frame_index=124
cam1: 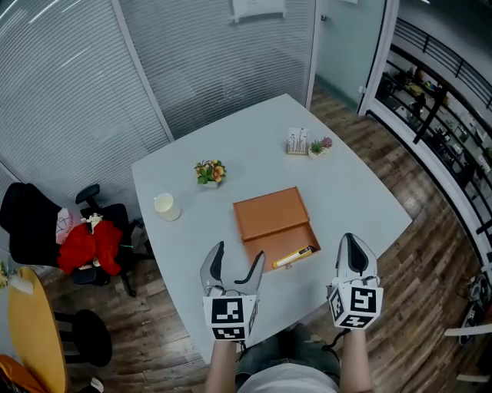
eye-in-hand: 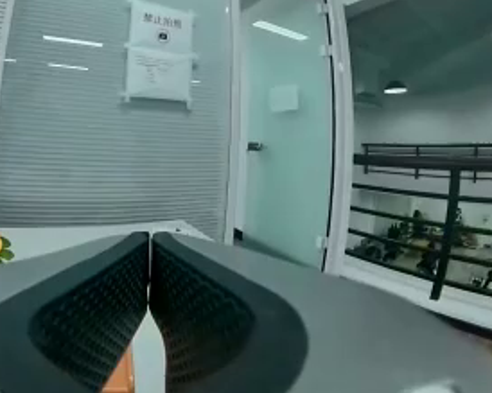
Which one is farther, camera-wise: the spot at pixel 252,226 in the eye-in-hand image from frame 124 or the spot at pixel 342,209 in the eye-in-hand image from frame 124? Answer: The spot at pixel 252,226 in the eye-in-hand image from frame 124
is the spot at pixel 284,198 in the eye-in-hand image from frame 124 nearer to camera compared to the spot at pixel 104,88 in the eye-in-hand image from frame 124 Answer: Nope
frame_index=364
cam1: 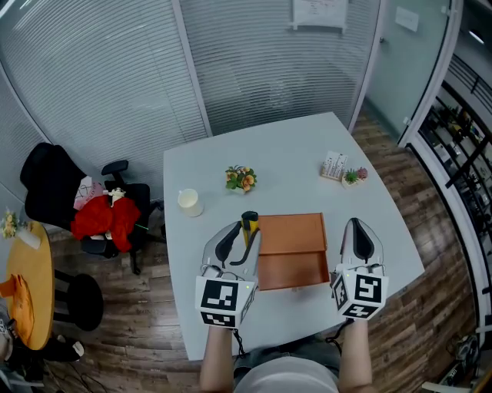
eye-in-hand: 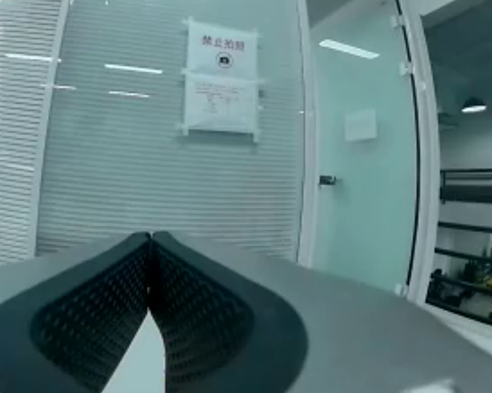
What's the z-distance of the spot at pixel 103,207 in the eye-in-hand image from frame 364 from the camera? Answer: 3.0 ft
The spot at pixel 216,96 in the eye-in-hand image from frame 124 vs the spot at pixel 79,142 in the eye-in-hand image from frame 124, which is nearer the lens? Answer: The spot at pixel 79,142 in the eye-in-hand image from frame 124
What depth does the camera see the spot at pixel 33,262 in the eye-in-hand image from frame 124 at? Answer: 0.2 ft
